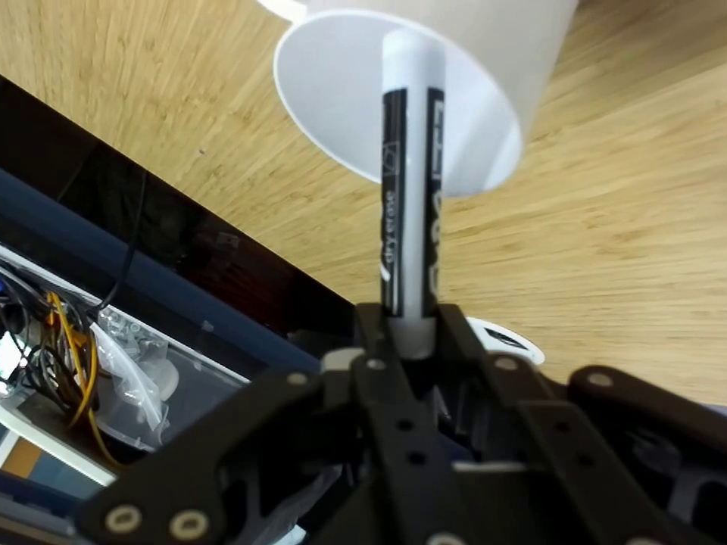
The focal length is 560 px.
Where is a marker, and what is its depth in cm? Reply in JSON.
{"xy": [413, 197], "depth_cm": 15.0}
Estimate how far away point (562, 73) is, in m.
0.220
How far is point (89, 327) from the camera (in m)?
0.692
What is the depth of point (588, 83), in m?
0.219
